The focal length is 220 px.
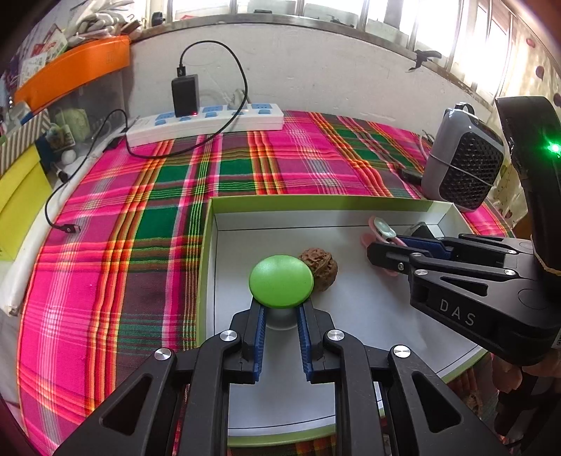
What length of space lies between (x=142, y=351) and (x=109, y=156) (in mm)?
308

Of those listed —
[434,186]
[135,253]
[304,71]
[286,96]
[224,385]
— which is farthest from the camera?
[286,96]

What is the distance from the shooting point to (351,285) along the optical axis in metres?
0.148

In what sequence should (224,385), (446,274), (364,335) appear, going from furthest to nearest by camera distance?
(364,335) > (446,274) > (224,385)

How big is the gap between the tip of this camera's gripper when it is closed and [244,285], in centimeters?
2.6

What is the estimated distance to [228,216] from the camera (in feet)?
0.513

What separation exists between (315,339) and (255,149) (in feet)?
0.797

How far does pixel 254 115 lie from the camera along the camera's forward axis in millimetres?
283

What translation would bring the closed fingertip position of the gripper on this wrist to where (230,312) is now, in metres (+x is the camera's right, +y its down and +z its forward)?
(-0.031, 0.011, -0.004)

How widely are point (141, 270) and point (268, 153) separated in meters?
0.197

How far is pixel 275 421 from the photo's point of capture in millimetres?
88

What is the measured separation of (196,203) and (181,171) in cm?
6.5

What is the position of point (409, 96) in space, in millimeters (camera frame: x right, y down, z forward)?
(324, -357, 385)

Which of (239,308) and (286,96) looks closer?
(239,308)

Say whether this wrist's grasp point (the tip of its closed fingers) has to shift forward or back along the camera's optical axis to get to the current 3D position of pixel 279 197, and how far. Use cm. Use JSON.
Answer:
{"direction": "forward", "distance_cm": 1.9}

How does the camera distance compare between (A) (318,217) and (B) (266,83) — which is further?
(B) (266,83)

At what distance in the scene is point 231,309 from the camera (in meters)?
0.129

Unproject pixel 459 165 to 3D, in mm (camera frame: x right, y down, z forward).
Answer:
(211, -86, 177)

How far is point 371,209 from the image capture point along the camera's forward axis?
169 millimetres

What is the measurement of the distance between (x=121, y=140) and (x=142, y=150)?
0.094 meters

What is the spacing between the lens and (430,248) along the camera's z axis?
13.2 centimetres

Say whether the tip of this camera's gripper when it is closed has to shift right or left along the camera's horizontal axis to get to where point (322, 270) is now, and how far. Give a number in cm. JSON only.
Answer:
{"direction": "right", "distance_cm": 2.6}

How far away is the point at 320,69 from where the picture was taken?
1.163 feet

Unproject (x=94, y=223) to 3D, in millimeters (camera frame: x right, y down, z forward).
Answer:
(-188, -15, 158)

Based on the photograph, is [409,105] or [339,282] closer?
[339,282]

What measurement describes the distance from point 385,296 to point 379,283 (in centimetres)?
1.2

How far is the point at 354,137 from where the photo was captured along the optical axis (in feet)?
1.084
